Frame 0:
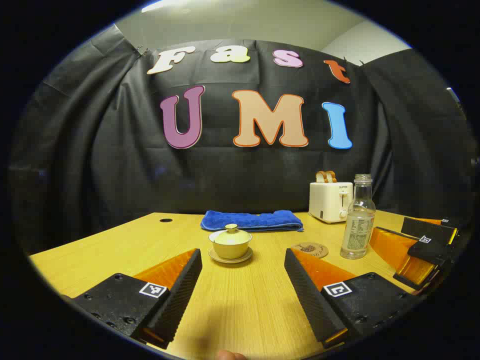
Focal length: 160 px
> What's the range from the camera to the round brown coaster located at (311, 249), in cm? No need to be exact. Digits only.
30
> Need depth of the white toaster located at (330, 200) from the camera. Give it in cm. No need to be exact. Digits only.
46
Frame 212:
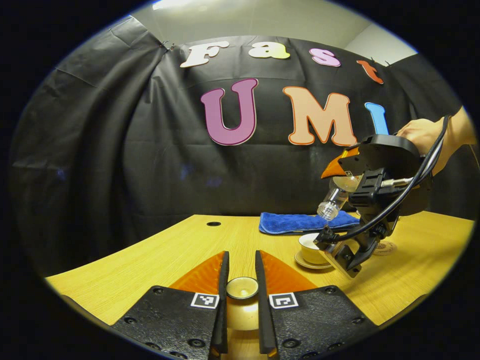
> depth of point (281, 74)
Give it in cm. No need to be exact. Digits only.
59
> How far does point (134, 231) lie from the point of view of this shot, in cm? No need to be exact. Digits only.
56
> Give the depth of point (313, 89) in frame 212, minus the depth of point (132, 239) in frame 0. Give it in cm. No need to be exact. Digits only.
23
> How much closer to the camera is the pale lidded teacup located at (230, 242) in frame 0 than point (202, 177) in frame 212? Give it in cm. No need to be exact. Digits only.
42
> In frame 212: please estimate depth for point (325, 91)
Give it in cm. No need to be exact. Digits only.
56
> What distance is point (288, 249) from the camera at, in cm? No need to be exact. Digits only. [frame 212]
33
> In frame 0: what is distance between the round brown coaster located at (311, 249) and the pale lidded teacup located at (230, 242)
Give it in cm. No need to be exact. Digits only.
18
